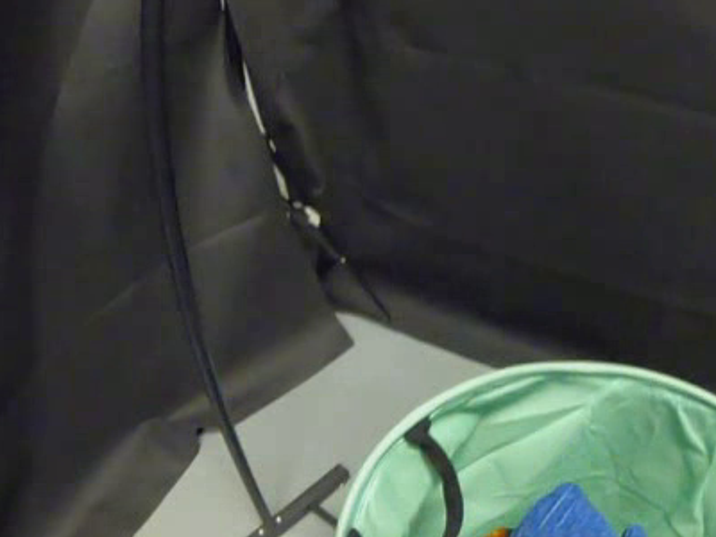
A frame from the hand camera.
Operator: The spot at (x=308, y=392) or the black handle strap at (x=453, y=512): which one is nearer the camera?
Robot: The black handle strap at (x=453, y=512).
Operator: In terms of distance to the camera, which is greater: the mint-green laundry hamper at (x=641, y=457) or the spot at (x=204, y=244)?
Robot: The spot at (x=204, y=244).
Operator: What is the true 3D distance from the black handle strap at (x=453, y=512) to the spot at (x=358, y=285)?
Robot: Roughly 66.9 cm.
Operator: what is distance of the spot at (x=358, y=285) to the camera
Robot: Roughly 107.1 cm.
